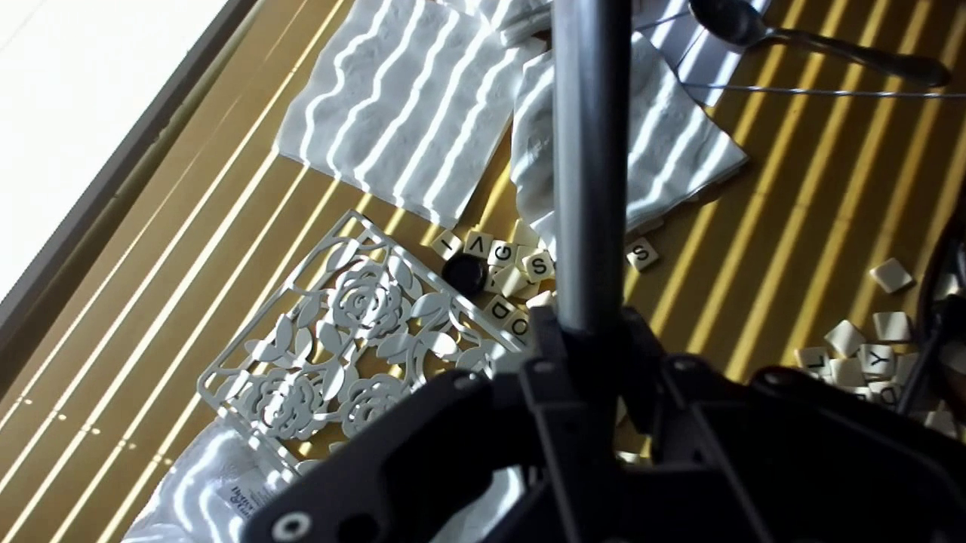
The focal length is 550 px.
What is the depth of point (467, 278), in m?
0.391
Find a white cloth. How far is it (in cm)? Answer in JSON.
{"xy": [401, 110], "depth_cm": 44.0}
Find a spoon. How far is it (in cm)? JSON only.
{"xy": [924, 69], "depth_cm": 41.1}
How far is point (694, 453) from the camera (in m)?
0.103
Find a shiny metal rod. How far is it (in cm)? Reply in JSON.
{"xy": [592, 21], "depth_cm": 11.7}
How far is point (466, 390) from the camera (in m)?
0.116
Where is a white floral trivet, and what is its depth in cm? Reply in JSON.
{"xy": [364, 315], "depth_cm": 35.9}
